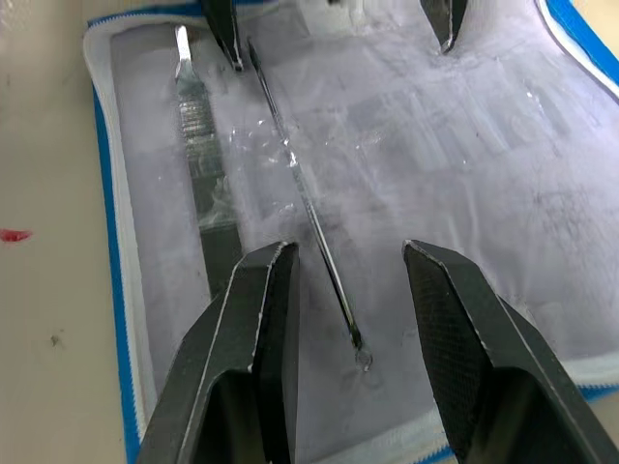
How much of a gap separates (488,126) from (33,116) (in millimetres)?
154

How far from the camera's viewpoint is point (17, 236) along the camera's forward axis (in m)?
0.11

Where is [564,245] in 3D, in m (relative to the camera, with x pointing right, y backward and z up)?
(0.075, -0.111, -0.005)

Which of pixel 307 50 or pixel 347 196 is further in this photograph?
pixel 307 50

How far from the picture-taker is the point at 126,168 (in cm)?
11.5

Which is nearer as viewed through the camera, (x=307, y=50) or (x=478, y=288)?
(x=478, y=288)

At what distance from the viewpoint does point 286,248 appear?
0.09m

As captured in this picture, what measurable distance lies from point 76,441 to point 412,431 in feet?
0.26

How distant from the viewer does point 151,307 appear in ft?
0.33

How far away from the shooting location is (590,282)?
4.21 inches

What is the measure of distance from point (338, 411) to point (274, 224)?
2.05 inches

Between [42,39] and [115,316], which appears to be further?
[42,39]

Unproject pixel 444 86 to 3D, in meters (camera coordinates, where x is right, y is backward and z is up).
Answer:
(0.048, -0.135, 0.051)

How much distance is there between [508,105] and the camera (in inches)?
5.20

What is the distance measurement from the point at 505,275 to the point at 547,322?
0.02 m

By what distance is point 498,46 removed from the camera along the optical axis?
14.3 cm

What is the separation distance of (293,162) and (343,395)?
0.224 ft

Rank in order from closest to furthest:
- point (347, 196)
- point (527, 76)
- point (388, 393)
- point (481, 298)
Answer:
1. point (481, 298)
2. point (388, 393)
3. point (347, 196)
4. point (527, 76)

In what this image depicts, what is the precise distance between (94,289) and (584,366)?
0.13 metres

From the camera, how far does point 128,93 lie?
12.6cm

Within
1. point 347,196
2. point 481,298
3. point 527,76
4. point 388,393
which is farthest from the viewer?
point 527,76

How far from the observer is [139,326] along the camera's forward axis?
9.8cm

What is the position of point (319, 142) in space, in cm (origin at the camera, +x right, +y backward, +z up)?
(0.3, -12.2, 2.8)
